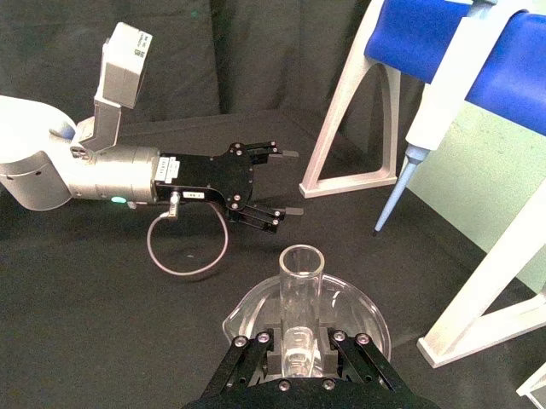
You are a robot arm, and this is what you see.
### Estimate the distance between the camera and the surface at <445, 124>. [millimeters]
282 mm

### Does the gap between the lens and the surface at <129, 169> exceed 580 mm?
No

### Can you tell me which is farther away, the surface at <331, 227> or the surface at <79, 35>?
The surface at <79, 35>

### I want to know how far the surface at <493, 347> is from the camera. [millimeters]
323 mm

